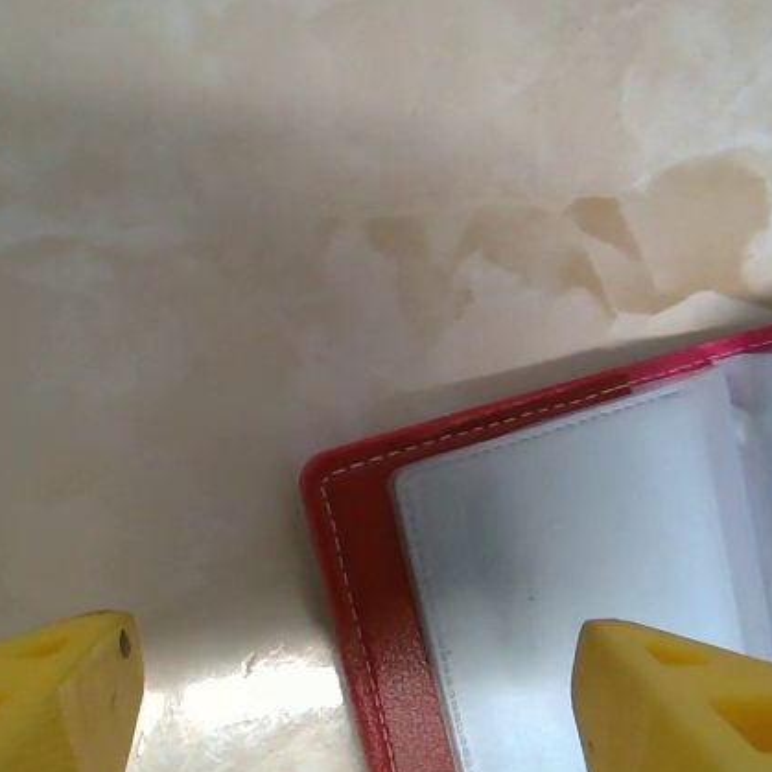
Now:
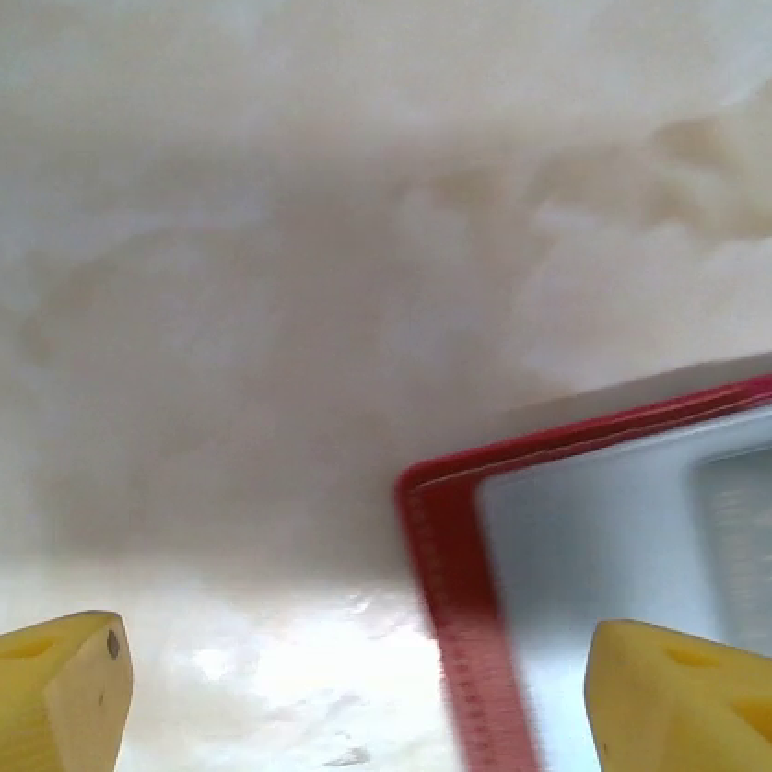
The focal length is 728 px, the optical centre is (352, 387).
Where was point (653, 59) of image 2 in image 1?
[574, 135]
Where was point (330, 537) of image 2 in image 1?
[224, 594]
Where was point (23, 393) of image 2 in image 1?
out of view
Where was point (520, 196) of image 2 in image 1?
[446, 248]
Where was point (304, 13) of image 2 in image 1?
[243, 26]
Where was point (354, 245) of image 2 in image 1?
[276, 280]
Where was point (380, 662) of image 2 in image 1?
[268, 731]
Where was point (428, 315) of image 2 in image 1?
[347, 361]
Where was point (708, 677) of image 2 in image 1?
on the gripper
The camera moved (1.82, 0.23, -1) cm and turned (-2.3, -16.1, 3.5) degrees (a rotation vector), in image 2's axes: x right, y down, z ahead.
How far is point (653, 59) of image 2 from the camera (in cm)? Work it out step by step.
Match in image 1: (574, 135)
Lens distortion: small
Corrected for the turn = (574, 135) rotated by (2.3, 16.1, -3.5) degrees = (811, 42)
Shift in x = 811 - 653 = 158 px
Pixels from centre = 811 - 352 = 459 px
Depth = (focal length * move right - pixels from centre * move ahead) / shift = (728 * 1.82 - 459 * (-1)) / 158 = (1324.96 - (-459)) / 158 = 1783.96 / 158 = 11.3 cm
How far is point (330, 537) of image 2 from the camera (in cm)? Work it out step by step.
Match in image 1: (224, 594)
Lens distortion: small
Corrected for the turn = (224, 594) rotated by (2.3, 16.1, -3.5) degrees = (442, 562)
Shift in x = 442 - 330 = 112 px
Pixels from centre = 442 - 352 = 90 px
Depth = (focal length * move right - pixels from centre * move ahead) / shift = (728 * 1.82 - 90 * (-1)) / 112 = (1324.96 - (-90)) / 112 = 1414.96 / 112 = 12.6 cm
